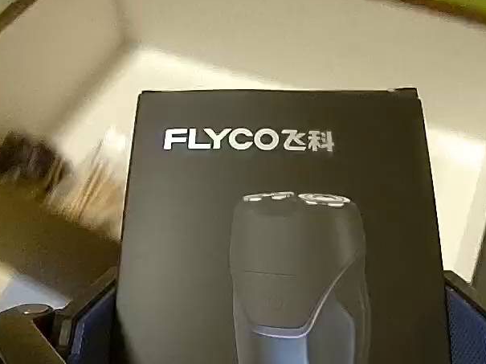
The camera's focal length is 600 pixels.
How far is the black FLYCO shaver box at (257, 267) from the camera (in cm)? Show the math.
Actual size ~ 6.6 cm
Opposite edges: (120, 267), (440, 267)
Size in pixels = 440 - 120 = 320 px
Depth = focal length * actual size / size in pixels = 600 * 6.6 / 320 = 12.4 cm
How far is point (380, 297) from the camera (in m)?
0.116
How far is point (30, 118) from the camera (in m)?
0.440
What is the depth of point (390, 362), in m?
0.110
